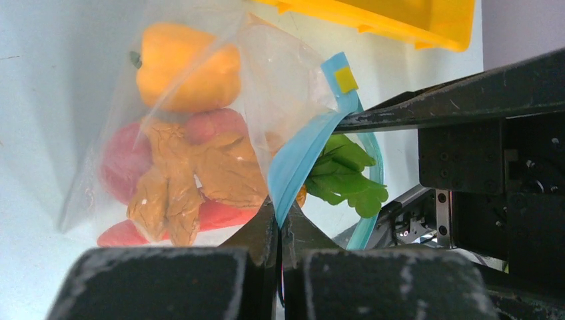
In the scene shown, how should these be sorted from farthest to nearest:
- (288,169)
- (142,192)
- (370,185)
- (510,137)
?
(142,192)
(370,185)
(510,137)
(288,169)

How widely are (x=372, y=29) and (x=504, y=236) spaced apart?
1.061ft

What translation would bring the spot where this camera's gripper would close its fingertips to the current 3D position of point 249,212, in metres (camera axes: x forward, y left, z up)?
(0.089, 0.028, -0.024)

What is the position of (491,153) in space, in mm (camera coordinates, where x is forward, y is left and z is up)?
(142, -103, 3)

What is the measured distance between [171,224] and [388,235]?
0.386 meters

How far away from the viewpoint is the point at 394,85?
45.1cm

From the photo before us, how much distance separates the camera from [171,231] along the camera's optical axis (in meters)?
0.224

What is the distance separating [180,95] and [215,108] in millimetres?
31

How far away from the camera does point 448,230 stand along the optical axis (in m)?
0.172

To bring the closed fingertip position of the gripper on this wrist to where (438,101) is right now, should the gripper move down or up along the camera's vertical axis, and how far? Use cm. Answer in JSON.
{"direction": "up", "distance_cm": 4.5}

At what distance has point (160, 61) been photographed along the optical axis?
227 mm

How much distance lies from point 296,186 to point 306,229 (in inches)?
0.81

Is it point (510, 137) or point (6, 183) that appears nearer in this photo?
point (510, 137)

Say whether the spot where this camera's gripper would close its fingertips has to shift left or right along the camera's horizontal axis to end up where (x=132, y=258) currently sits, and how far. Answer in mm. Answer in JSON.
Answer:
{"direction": "left", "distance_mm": 16}

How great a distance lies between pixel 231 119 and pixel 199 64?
2.12 inches

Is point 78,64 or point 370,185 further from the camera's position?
point 78,64

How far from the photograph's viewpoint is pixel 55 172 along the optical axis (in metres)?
0.244

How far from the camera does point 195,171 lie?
0.225 meters

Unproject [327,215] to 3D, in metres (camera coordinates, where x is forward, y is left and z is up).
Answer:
(0.416, -0.062, -0.080)

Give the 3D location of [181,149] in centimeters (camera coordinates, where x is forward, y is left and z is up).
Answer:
(22.5, 8.1, 0.8)

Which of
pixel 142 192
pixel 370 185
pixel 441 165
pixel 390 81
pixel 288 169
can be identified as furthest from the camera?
pixel 390 81

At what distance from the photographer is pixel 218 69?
244mm

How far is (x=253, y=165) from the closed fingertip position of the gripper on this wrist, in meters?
0.086

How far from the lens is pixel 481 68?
1.902 feet

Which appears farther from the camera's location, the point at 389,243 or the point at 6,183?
the point at 389,243

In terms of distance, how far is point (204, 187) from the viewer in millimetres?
226

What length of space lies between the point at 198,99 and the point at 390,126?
0.559ft
